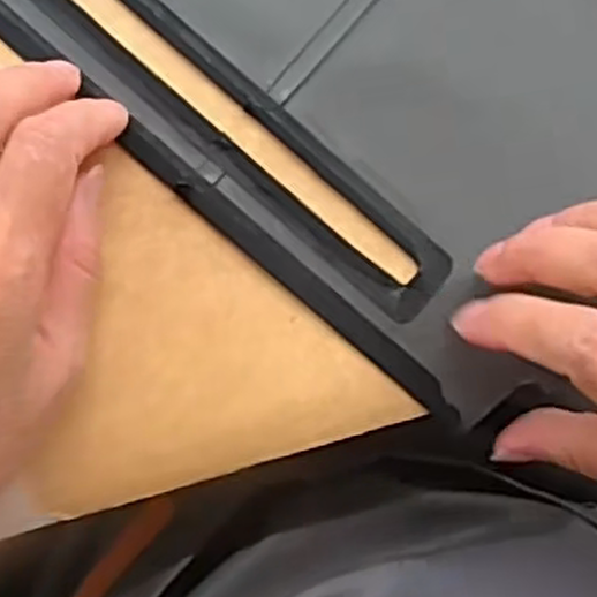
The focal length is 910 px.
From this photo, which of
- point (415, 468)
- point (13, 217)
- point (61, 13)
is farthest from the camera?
point (415, 468)

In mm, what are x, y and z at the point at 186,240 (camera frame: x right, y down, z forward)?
(-37, -20, 302)

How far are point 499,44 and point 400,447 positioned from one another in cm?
16.8

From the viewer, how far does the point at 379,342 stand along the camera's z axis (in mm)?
308

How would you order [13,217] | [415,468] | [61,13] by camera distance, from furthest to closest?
1. [415,468]
2. [61,13]
3. [13,217]

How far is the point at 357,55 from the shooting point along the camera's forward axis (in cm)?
30.2

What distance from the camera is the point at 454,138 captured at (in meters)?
0.31

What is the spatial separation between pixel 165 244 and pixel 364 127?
0.255 ft

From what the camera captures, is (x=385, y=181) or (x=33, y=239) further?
(x=385, y=181)

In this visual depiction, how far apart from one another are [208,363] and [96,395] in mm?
37

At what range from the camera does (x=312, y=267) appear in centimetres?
30.4

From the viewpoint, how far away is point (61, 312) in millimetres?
278

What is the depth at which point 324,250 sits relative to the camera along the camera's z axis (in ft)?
1.00

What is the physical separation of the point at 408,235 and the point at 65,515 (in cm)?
14.4

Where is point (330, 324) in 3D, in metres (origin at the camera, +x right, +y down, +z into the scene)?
(0.011, 0.008, 0.306)

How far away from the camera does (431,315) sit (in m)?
0.31

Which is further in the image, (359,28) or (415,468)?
(415,468)

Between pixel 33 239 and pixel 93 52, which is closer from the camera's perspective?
pixel 33 239

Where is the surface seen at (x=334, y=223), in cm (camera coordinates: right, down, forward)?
(1.2, -2.6, 30.4)

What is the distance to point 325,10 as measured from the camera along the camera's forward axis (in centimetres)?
29.9

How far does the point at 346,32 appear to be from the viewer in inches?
11.84

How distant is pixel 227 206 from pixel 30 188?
74mm

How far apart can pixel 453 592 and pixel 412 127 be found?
158mm
